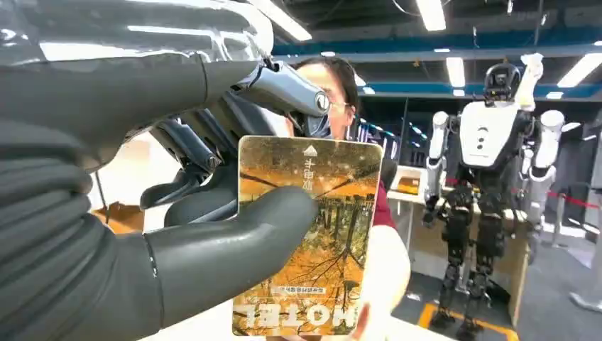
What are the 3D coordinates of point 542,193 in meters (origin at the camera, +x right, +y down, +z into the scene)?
(1.251, 0.114, 1.590)

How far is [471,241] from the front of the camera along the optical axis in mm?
1983

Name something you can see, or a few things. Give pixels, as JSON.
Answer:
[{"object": "orange hotel key card", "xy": [311, 235]}]

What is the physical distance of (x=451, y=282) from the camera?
76.32 inches

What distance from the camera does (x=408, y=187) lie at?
276.2 centimetres

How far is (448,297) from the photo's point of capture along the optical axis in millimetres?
1955

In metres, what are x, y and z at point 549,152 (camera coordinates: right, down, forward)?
(1.263, -0.102, 1.562)

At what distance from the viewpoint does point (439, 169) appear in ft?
6.41

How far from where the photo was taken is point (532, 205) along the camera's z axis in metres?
1.62

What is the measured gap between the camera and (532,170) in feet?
5.24

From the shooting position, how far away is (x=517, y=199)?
5.690 feet
